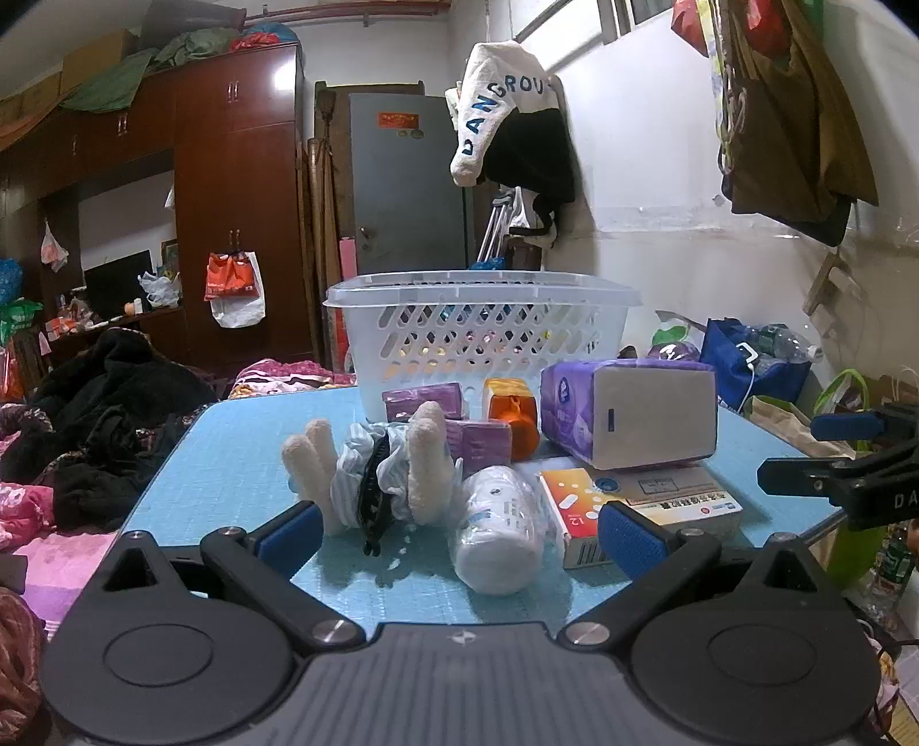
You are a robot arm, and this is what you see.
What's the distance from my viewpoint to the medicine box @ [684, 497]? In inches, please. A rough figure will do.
9 inches.
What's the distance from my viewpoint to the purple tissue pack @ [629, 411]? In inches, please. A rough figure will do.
10 inches.
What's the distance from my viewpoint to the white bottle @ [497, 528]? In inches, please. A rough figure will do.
7 inches.
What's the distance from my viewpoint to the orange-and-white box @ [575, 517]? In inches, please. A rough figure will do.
9 inches.
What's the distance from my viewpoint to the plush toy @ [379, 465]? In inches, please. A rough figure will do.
9 inches.
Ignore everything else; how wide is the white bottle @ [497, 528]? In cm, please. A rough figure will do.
4 centimetres.
